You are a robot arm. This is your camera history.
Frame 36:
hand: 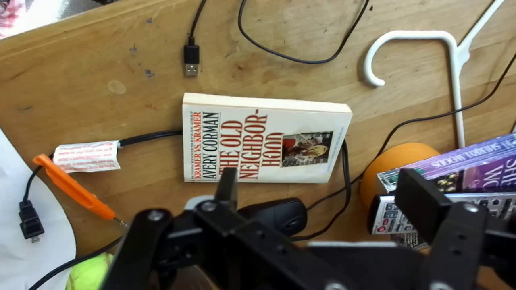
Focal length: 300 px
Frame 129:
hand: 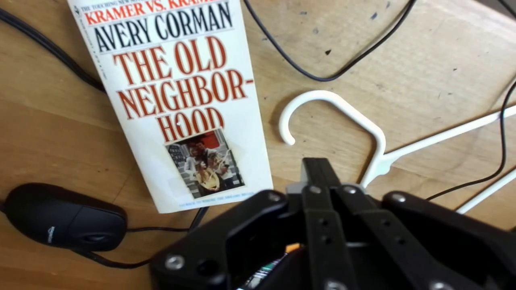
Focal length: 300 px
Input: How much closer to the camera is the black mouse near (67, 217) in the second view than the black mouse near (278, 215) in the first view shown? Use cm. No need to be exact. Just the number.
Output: 12
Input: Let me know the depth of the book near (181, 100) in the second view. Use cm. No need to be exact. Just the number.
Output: 22
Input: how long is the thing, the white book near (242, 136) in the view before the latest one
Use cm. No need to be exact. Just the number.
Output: 18
